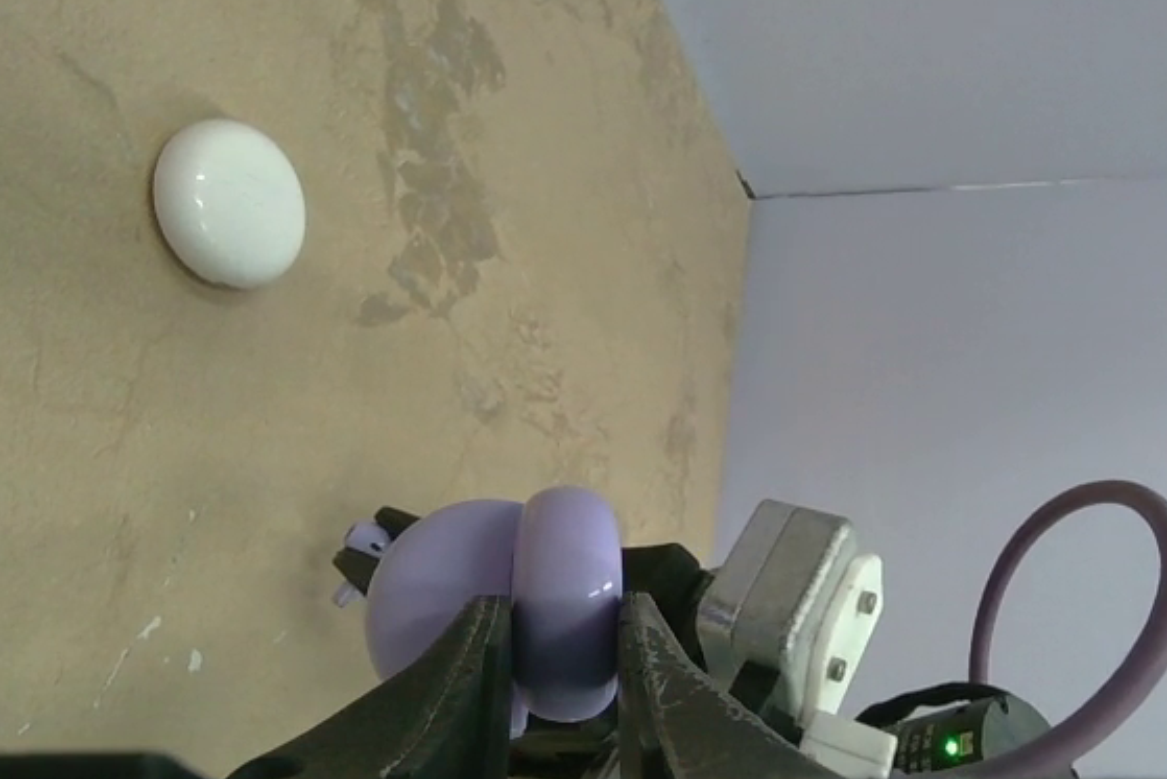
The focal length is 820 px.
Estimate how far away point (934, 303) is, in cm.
84.0
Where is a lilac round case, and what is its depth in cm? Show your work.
Position in the image: (566, 560)
Edge pixels: (566, 487), (566, 721)
Size in pixels = 721 - 487 = 234 px
Actual size ≈ 4.4 cm
Distance from the camera = focal length × actual size / size in pixels = 820 × 4.4 / 234 = 15.4 cm
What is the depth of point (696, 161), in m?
0.710
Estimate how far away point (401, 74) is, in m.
0.337
